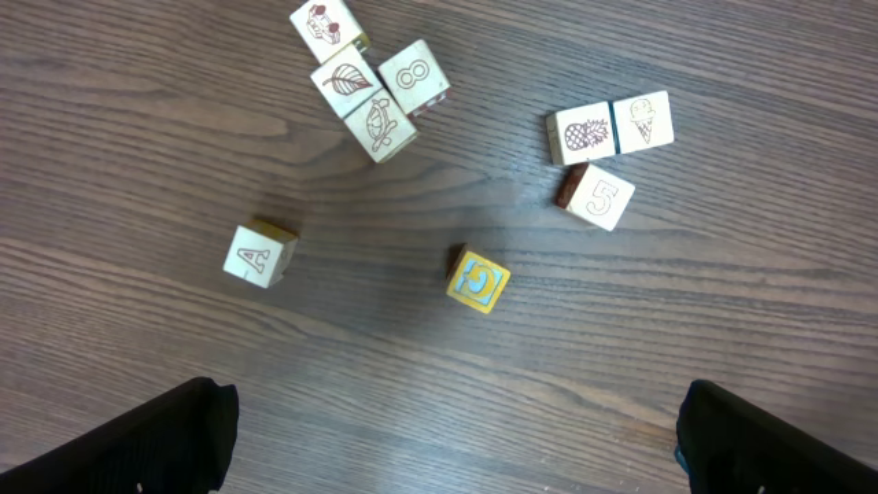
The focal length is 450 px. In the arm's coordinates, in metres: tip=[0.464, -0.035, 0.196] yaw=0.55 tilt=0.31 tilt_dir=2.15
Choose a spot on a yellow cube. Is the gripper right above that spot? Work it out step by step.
Yellow cube: pixel (480, 276)
Where the gripper would land: (442, 254)
Gap right in the image ~ 0.024 m
Gap up in the image ~ -0.007 m
Image right, in the arm's axes = (cos(yaw), sin(yaw)) = (cos(0.55), sin(0.55)) = (0.853, 0.523)
Image up, in the arm's axes = (-sin(yaw), cos(yaw)) = (-0.523, 0.853)
Move = gap right * image right + gap up * image up = 0.024 * (0.853, 0.523) + (-0.007) * (-0.523, 0.853) = (0.024, 0.007) m
Target = tip + move = (0.464, -0.035) + (0.024, 0.007) = (0.488, -0.028) m
Distance to move = sqrt(0.024**2 + 0.007**2) = 0.025 m
Lined up (within 0.02 m)? 0.025 >= 0.02, so no
